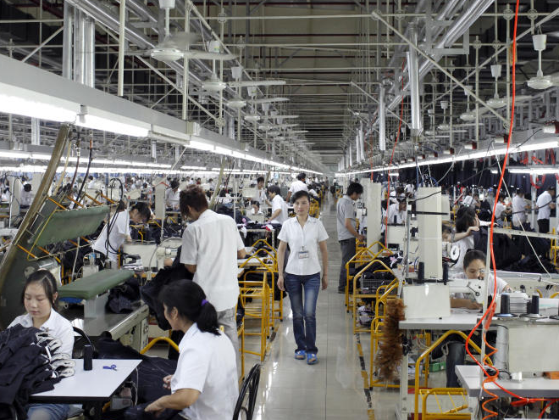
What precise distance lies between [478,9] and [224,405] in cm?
364

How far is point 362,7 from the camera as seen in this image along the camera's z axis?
9.13m

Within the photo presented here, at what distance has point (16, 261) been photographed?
17.1 feet

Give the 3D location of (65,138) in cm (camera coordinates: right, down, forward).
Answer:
(-162, -54, 501)

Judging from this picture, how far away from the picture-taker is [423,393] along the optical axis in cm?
485

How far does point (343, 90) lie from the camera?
699 inches

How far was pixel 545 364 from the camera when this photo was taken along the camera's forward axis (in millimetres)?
3633

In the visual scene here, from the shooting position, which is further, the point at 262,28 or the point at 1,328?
the point at 262,28

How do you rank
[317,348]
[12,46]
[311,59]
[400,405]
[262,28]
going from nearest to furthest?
[400,405]
[317,348]
[12,46]
[262,28]
[311,59]

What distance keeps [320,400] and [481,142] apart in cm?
590

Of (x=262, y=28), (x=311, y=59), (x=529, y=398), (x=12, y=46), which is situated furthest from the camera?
(x=311, y=59)

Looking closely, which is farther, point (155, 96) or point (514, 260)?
point (155, 96)

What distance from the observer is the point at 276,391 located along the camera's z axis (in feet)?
18.9

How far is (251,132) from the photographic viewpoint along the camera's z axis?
2040 centimetres

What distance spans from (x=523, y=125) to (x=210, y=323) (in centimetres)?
1281

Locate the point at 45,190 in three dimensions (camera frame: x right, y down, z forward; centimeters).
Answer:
(-183, -16, 519)

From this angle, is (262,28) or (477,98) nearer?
(477,98)

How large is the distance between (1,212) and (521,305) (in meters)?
15.5

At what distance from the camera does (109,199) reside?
7.18m

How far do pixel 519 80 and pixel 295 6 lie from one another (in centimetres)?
582

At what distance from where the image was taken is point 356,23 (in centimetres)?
1144

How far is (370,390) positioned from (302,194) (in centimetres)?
203

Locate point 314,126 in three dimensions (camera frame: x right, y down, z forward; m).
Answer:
(1.47, -3.49, 26.81)
